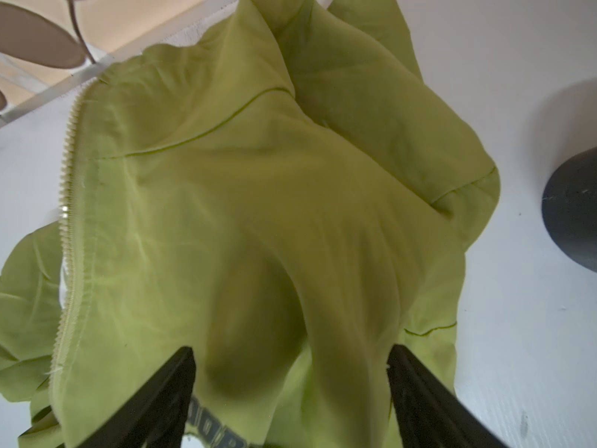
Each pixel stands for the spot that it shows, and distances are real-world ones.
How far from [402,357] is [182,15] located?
1.157ft

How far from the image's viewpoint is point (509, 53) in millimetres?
194

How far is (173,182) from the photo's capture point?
105mm

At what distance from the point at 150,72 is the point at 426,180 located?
156 mm

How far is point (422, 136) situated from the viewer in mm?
134

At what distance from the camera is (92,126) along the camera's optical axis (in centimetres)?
12.2

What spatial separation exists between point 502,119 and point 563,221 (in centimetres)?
7.9

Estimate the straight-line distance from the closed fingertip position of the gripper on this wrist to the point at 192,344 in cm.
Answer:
4.1

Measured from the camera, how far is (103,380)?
0.454 ft

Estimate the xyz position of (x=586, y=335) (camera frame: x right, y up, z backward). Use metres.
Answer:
(0.190, -0.069, -0.173)

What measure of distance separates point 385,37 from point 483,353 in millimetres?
226

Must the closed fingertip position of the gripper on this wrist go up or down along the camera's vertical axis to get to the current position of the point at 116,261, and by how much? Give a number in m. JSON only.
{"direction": "up", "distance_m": 0.030}

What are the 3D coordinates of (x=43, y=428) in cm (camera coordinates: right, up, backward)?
(-21.1, -15.8, -20.5)

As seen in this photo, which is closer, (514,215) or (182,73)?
(182,73)

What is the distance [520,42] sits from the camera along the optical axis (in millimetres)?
193

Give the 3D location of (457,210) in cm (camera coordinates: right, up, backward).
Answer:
(8.0, 0.7, -12.9)

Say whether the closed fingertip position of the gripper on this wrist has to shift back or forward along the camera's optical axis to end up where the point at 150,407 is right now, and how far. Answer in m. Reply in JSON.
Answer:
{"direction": "back", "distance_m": 0.029}

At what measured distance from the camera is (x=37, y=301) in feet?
0.711

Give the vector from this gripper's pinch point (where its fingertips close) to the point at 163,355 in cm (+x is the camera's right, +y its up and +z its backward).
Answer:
(-5.9, -0.9, -2.1)

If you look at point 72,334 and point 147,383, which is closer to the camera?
point 147,383

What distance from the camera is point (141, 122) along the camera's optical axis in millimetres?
122

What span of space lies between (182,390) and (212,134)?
9.4 centimetres

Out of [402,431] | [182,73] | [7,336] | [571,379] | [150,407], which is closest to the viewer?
[150,407]

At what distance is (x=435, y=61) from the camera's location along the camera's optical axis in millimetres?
204

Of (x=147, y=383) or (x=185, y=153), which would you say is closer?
(x=147, y=383)

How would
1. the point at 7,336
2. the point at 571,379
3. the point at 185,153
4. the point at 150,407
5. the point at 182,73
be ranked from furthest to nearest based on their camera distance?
the point at 7,336 → the point at 571,379 → the point at 182,73 → the point at 185,153 → the point at 150,407

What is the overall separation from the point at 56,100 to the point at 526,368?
50.4 cm
